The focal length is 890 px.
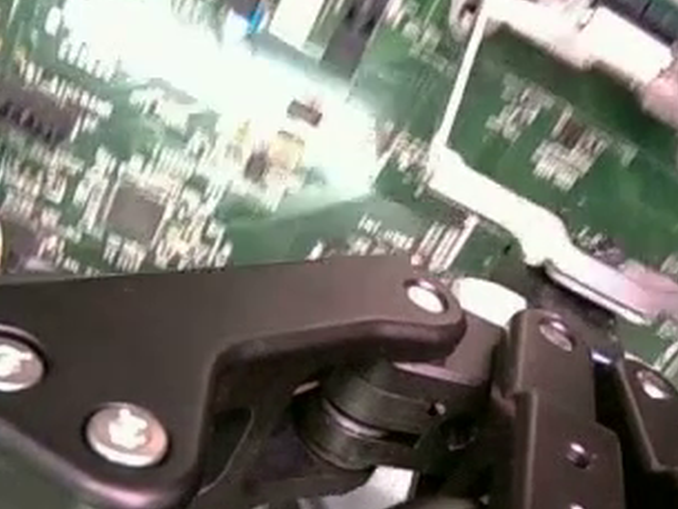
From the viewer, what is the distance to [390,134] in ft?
0.626

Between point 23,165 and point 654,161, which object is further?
point 23,165

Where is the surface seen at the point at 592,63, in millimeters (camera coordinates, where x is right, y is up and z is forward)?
(51, 39, 176)

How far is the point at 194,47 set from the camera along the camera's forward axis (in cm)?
18.9

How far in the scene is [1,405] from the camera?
7.1 cm

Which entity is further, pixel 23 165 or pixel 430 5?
pixel 23 165

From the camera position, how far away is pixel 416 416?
110 mm

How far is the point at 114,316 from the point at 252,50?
111 mm

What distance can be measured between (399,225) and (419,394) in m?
0.094

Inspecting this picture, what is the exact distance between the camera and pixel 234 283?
0.100 metres

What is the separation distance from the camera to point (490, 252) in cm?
20.0

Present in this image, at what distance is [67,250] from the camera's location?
213 mm

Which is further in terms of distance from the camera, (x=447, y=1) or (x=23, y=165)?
(x=23, y=165)

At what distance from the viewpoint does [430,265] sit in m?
0.203

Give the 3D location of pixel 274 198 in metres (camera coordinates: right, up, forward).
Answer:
(-0.013, 0.012, 0.201)

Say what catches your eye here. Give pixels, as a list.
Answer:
- cover (627, 283)

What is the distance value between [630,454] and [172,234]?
13.0 centimetres

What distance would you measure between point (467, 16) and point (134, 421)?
0.418 feet
